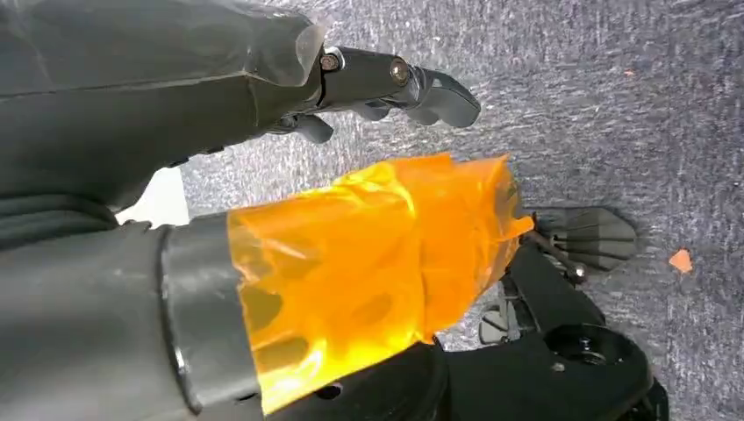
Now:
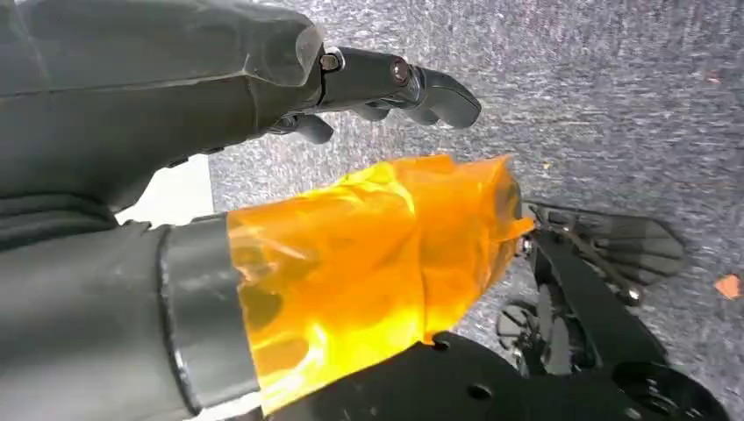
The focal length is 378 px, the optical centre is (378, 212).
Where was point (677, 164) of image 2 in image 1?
[614, 152]
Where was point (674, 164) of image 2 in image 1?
[611, 152]
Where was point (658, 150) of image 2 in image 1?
[595, 141]
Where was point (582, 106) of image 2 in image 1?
[522, 111]
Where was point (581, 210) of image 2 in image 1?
[538, 207]
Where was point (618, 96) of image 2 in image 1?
[552, 97]
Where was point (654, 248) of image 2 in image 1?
[608, 234]
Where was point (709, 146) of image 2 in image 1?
[637, 131]
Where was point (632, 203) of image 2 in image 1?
[582, 195]
